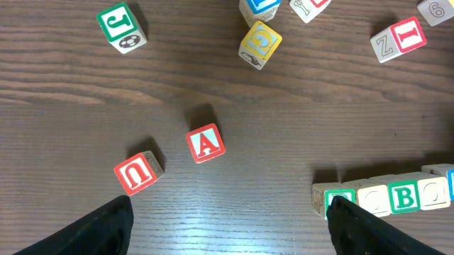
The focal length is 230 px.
### width of the cube near (x=401, y=38) in millimetres?
29

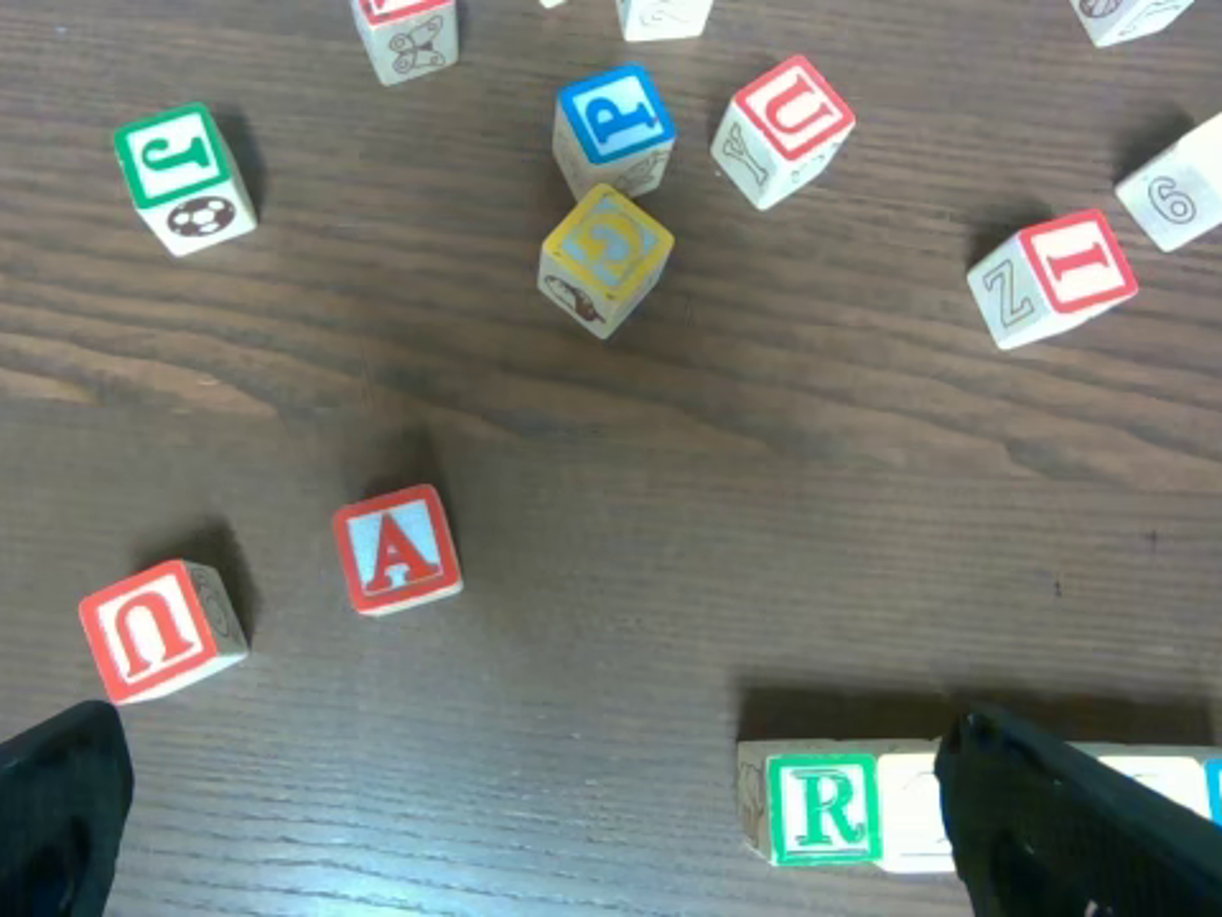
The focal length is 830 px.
### width of the block near (x=184, y=187) in millimetres?
32

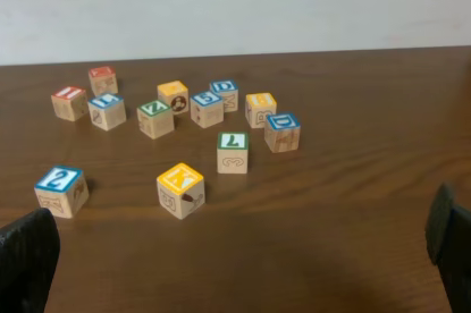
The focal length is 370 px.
### width of the pale block near (x=156, y=118) in millimetres?
38

